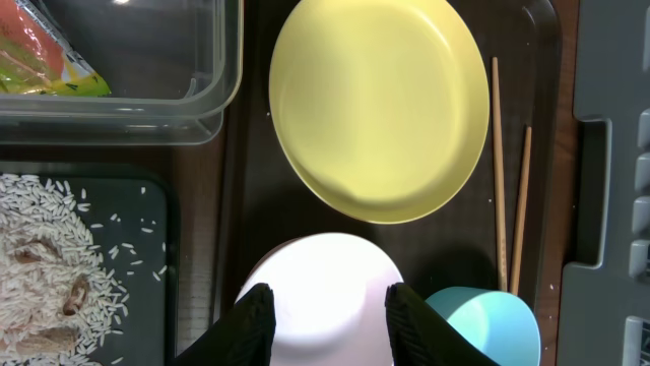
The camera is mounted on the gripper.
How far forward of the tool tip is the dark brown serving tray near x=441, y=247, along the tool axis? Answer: ~16.4 cm
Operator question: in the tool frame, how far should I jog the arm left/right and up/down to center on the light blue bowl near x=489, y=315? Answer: right 14.5 cm / down 16.4 cm
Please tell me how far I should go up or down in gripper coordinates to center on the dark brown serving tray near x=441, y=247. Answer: down 10.5 cm
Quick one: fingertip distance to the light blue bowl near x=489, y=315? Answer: ~26.1 cm
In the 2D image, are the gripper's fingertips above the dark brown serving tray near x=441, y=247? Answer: no
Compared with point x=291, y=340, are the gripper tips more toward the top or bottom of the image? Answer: top
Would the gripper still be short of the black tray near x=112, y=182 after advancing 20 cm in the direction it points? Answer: no
